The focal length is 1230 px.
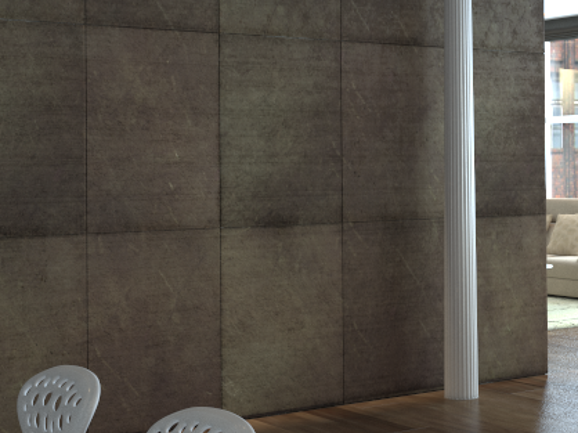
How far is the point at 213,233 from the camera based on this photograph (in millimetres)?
6363

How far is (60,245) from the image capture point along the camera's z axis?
5941 mm

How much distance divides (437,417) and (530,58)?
238cm

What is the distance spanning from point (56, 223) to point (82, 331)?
0.53 meters

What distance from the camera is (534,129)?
750cm

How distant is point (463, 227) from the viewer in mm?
6840

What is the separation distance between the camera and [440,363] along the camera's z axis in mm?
7161

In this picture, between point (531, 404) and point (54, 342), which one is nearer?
point (54, 342)

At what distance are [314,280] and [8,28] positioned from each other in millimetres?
2086

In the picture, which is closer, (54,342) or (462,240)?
(54,342)

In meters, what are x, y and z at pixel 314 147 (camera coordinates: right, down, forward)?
(0.14, -0.38, 6.66)

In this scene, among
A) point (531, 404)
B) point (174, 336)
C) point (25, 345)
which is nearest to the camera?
point (25, 345)

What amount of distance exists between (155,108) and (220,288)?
3.23ft

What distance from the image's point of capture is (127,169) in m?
6.11

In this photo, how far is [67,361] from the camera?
598 centimetres

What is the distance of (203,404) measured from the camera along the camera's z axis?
20.9ft

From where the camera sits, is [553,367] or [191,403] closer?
[191,403]

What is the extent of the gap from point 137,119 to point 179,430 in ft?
12.2

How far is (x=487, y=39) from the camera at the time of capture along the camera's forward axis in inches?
287

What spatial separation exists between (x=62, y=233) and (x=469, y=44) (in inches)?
97.8

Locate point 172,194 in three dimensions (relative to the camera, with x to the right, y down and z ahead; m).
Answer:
(-0.58, -0.11, 6.23)

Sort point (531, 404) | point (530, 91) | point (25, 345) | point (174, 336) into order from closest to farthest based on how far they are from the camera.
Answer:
point (25, 345) → point (174, 336) → point (531, 404) → point (530, 91)

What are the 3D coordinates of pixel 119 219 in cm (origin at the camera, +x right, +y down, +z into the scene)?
(-82, 1, 609)
